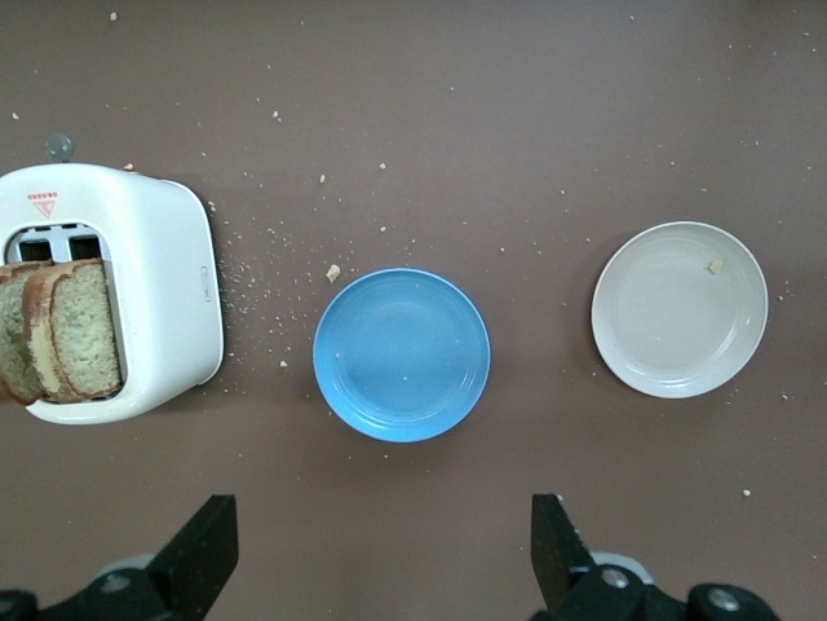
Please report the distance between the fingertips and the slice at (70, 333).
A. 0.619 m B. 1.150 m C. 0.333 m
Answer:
C
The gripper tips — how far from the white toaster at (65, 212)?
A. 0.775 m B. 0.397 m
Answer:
B
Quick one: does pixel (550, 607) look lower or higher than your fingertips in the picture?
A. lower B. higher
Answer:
A
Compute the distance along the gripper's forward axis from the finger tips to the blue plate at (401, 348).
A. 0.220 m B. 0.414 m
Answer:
B
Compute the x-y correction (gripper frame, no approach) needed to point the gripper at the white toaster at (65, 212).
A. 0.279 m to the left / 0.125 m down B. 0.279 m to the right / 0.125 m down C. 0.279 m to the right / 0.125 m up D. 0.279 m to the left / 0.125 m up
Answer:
D
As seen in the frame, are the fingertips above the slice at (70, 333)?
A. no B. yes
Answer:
A
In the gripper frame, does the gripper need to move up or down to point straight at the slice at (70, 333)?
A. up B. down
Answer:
A
